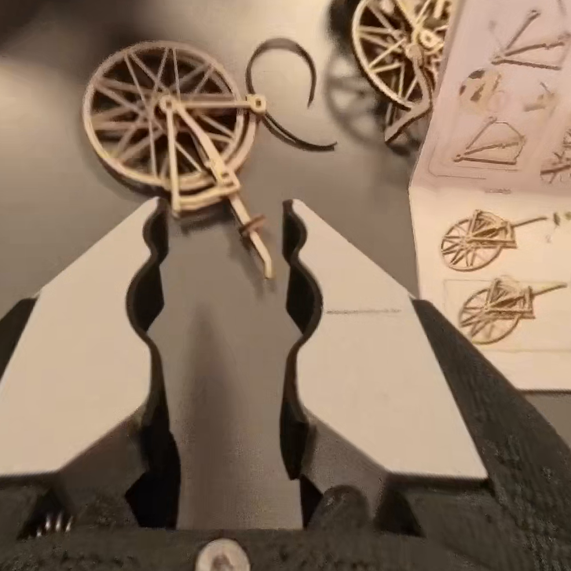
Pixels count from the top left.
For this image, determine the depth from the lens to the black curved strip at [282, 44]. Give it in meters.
~0.210 meters.
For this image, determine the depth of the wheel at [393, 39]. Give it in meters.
~0.212 meters.
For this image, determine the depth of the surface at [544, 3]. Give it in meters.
~0.181 meters.
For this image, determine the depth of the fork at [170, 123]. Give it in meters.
~0.179 meters.
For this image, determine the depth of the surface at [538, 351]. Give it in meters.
~0.218 meters.
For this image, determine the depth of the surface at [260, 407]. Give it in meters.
~0.181 meters.
